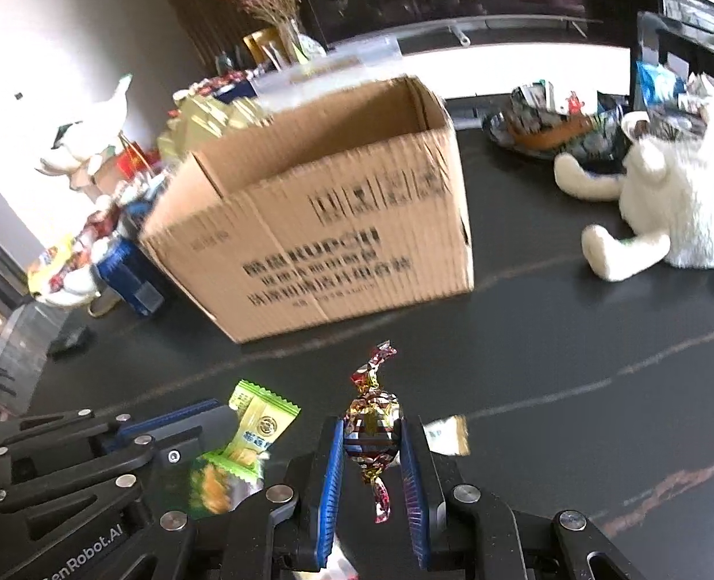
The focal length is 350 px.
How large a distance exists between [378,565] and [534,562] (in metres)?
0.168

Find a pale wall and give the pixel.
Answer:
(22, 79)

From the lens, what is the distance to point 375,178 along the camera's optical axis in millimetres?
205

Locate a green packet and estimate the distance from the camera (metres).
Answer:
(257,424), 0.149 metres

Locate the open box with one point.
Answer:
(321, 211)

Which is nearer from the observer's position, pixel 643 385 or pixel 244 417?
pixel 244 417

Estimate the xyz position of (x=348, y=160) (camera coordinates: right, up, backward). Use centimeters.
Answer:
(-0.5, 7.5, -19.5)

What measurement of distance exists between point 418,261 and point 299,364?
0.135m

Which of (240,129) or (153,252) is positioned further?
(240,129)

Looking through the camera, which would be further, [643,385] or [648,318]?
[648,318]

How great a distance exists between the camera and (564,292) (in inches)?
10.35

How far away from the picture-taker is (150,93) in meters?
2.340

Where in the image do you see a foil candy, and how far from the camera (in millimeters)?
(371, 427), 113 millimeters

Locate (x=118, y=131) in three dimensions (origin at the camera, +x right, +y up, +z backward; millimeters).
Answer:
(-403, 281, -457)

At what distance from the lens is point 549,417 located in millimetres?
204

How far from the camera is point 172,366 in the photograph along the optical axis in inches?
13.89

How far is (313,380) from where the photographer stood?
28.5 centimetres

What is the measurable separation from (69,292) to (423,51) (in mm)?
1259

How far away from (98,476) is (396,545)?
183 millimetres

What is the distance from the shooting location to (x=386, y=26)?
1217mm

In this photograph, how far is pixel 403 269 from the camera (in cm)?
26.8

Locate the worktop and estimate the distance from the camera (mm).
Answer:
(568,349), 230 mm

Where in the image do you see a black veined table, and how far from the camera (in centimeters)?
(654,395), 18.1 centimeters
